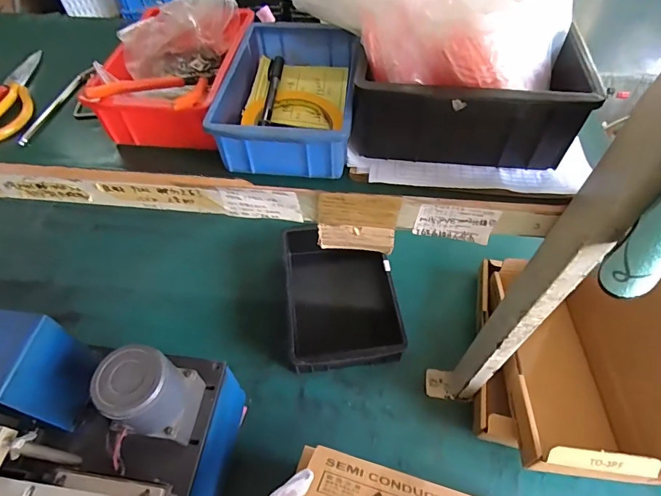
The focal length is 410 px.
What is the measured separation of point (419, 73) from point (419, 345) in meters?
0.538

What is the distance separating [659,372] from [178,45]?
0.782 meters

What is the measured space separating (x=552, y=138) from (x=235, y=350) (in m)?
0.639

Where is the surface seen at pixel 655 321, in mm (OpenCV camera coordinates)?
(473, 107, 595)

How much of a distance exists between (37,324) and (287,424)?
41.6cm

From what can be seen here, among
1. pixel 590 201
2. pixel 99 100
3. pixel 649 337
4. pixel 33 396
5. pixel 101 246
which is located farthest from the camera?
pixel 101 246

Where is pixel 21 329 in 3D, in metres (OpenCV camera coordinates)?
(-0.343, 0.091, 0.455)

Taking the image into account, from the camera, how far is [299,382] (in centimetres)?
73.4

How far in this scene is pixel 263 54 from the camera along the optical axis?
49.0 cm

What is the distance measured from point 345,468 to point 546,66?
492 mm

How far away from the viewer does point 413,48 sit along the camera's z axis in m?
0.339

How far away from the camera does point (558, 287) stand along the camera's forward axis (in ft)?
1.318

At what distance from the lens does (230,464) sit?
66.0 cm

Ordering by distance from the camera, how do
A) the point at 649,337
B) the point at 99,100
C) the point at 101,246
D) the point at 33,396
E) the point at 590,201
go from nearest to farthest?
the point at 590,201 < the point at 99,100 < the point at 33,396 < the point at 649,337 < the point at 101,246

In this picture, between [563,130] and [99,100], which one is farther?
[99,100]

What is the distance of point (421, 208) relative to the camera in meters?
0.412

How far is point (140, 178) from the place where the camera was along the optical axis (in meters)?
0.422

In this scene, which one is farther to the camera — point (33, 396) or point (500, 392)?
point (500, 392)

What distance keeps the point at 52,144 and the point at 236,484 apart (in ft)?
1.815

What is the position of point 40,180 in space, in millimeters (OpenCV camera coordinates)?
(-317, -74, 448)

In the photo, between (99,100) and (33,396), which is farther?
(33,396)

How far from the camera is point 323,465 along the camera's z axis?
1.646 ft

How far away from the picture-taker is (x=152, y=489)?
1.344 ft
